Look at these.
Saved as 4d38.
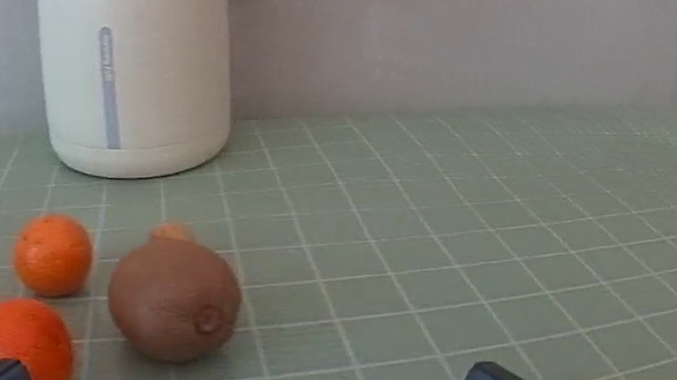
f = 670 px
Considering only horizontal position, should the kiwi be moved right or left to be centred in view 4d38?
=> right
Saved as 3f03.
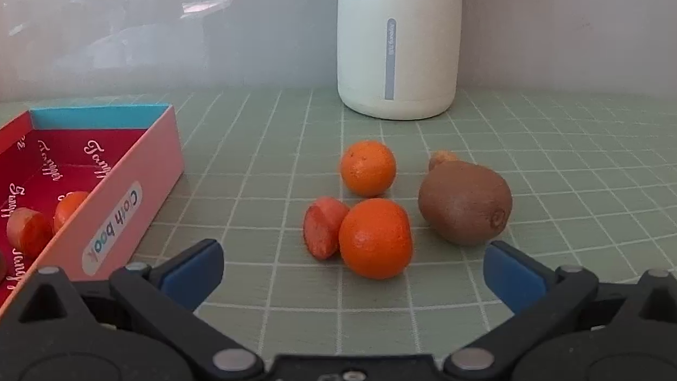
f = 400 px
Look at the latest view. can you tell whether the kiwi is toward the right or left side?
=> right
